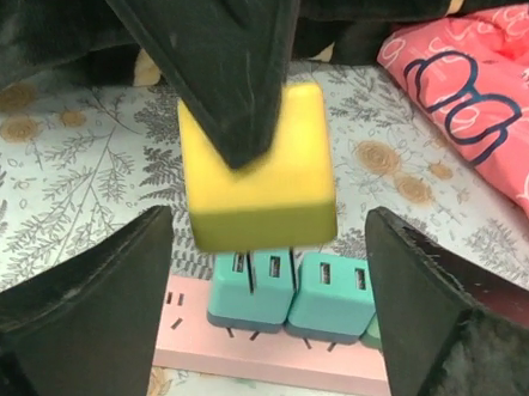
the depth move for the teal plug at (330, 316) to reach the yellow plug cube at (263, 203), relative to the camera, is closer
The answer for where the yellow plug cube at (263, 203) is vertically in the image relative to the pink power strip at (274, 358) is up.
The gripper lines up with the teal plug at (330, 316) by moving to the right.
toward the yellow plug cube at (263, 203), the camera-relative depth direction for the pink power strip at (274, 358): closer
